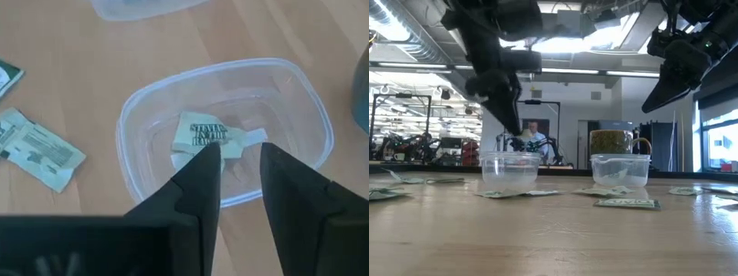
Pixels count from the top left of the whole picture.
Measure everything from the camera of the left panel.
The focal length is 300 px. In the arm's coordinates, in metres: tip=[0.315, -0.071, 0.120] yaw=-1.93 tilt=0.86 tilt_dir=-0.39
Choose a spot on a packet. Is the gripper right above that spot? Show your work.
Packet: pixel (208, 135)
Going straight down, the gripper lands at: (219, 219)
Error right in the picture ~ -0.009 m
Error up in the picture ~ 0.063 m
Picture right, in the arm's axes = (cos(yaw), sin(yaw)) = (cos(-1.93), sin(-1.93)) = (-0.352, -0.936)
Picture up, in the arm's axes = (-sin(yaw), cos(yaw)) = (0.936, -0.352)
Move = error right * picture right + error up * picture up = -0.009 * (-0.352, -0.936) + 0.063 * (0.936, -0.352) = (0.062, -0.014) m
Goal = tip + move = (0.315, -0.071) + (0.062, -0.014) = (0.377, -0.085) m
Distance to move = sqrt(0.062**2 + (-0.014)**2) = 0.064 m
Lined up (within 0.02 m)? 0.064 >= 0.02, so no
